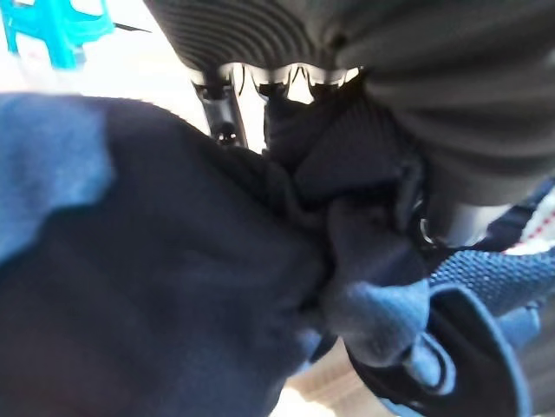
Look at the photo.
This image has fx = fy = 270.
Prompt: Give me the range from the camera to the point at (425, 175). Measure in cm. Tell me briefly.
Response: About 6.8cm from the camera.

Prompt: Estimate the depth separation of the point at (228, 272) relative to the point at (525, 101). Measure in cm. Tell me briefly.
Response: Just about 3.4cm.

Prompt: How far off is the point at (184, 221) from whoever took this picture? Measure in cm. Tell me briefly.
Response: 7.4cm or so.

Prompt: What depth does the camera see the point at (113, 322) at? Measure in cm. Tell me briefly.
Response: 6.7cm, roughly.

Prompt: Guess how far the point at (303, 180) is from the lens. Measure in cm. Tell me briefly.
Response: That's 8.1cm.

Prompt: How far into the scene is the point at (5, 219), counting from the camera? Measure in cm. Tell me briefly.
Response: Roughly 6.3cm from the viewpoint.

Prompt: How long would a straight line from the point at (113, 322) to the point at (228, 272) be? Measure in cm. Tell me briefly.
Response: Around 3.0cm.

